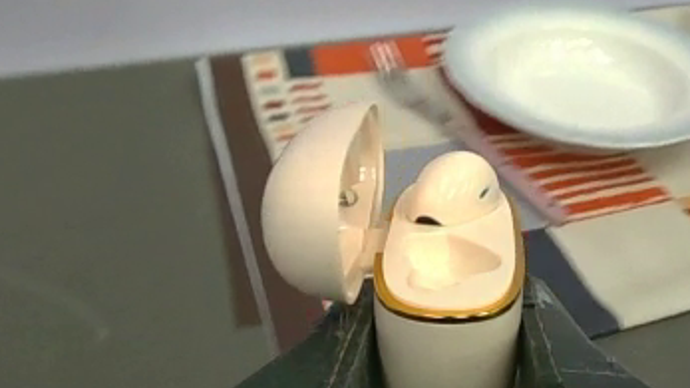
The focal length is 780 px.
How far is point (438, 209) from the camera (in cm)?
13.1
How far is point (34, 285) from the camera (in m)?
0.407
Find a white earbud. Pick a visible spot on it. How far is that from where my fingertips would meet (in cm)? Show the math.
Where the fingertips would meet: pixel (448, 298), depth ≈ 14.9 cm
White earbud: pixel (454, 192), depth ≈ 13.3 cm
Ahead = object depth − fingertip depth = 13.3 − 14.9 = -1.6 cm
Right of the fingertips ≈ 0.1 cm
Down from the fingertips ≈ -2.0 cm
Distance = √(ahead² + right² + down²) = √((-1.6)² + 0.1² + (-2.0)²) = 2.6 cm
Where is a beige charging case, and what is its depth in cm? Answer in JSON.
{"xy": [448, 281], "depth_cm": 11.8}
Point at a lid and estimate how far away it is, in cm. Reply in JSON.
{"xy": [321, 205], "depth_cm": 11.4}
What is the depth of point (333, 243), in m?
0.114
